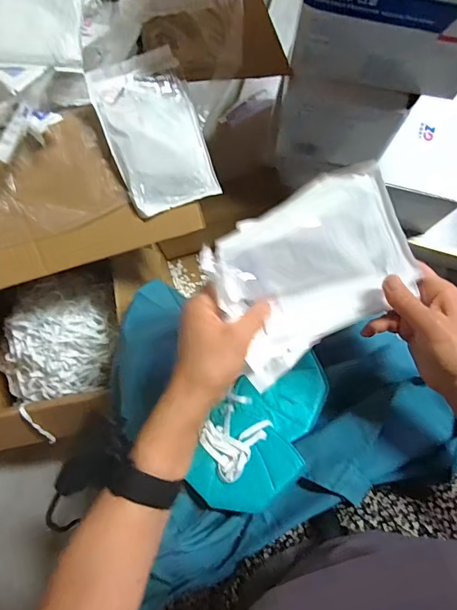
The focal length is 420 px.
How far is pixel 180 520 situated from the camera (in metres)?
0.475

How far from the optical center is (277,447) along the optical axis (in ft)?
1.548

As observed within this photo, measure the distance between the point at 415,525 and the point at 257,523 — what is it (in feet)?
0.547

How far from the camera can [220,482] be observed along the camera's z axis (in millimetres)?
469

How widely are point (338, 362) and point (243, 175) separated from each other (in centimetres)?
48.9

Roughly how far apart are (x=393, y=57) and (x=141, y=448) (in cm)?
61.7

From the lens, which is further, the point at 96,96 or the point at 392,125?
the point at 392,125

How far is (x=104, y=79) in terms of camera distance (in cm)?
53.1

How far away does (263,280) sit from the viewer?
1.303 feet

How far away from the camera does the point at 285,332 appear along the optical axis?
0.412 metres

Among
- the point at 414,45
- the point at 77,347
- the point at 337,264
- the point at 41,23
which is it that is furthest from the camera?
the point at 77,347

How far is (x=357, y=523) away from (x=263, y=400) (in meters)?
0.162

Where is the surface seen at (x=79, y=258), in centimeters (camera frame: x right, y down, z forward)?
(-21.6, -6.8, 61.3)

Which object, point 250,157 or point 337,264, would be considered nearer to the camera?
point 337,264

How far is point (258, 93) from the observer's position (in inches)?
37.85

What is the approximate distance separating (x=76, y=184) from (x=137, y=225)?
9.8 centimetres

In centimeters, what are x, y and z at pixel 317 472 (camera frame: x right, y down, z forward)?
(9.8, 18.4, 46.3)

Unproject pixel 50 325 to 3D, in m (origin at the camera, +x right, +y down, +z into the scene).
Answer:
(-0.315, 0.036, 0.752)

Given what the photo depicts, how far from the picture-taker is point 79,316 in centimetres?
77.9

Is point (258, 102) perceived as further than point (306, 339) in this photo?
Yes

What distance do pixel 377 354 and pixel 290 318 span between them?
16.4cm

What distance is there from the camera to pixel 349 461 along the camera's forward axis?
461 mm

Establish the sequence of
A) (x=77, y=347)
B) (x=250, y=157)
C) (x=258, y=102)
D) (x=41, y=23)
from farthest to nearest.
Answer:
(x=258, y=102)
(x=250, y=157)
(x=77, y=347)
(x=41, y=23)
